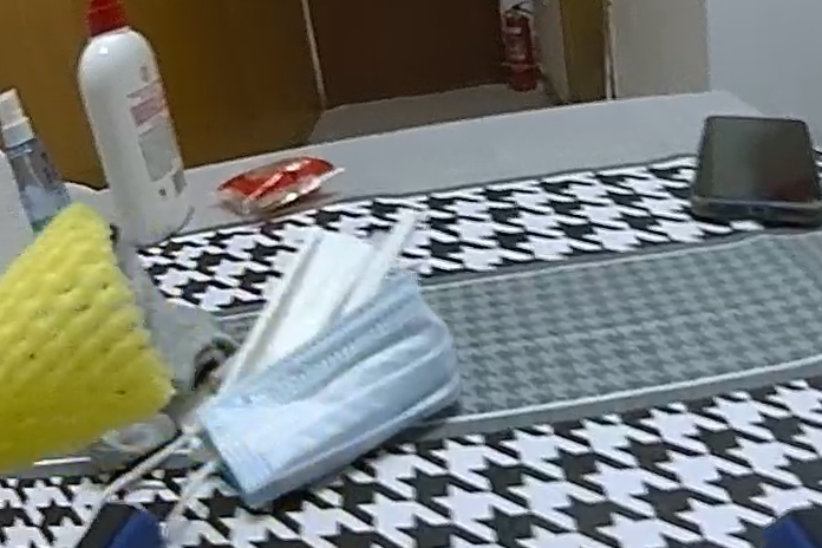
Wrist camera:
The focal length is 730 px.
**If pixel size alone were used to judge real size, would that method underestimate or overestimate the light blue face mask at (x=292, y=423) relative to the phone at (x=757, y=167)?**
Overestimate.

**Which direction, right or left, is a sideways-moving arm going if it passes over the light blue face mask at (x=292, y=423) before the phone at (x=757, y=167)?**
Right.

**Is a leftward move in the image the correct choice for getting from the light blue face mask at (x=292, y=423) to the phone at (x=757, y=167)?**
No.

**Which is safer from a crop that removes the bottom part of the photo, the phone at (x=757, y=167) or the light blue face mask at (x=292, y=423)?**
The phone.

